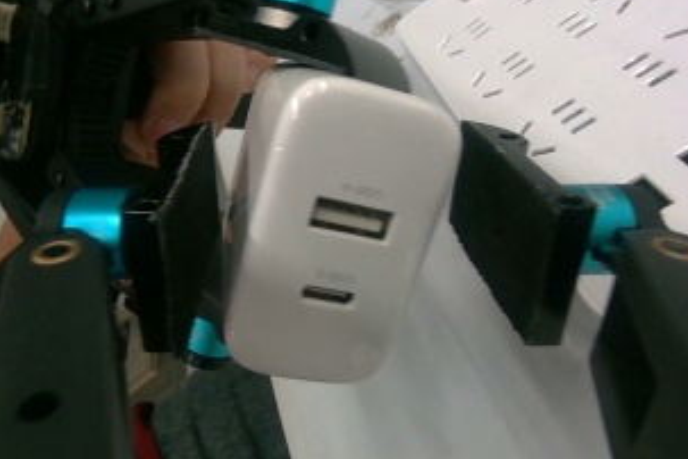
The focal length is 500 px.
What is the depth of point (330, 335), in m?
0.10
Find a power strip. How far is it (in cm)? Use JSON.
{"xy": [582, 55], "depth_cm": 17.6}
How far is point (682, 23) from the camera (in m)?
0.16
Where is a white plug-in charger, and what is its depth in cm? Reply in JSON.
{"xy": [348, 148], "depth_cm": 8.5}
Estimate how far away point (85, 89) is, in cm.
14.1
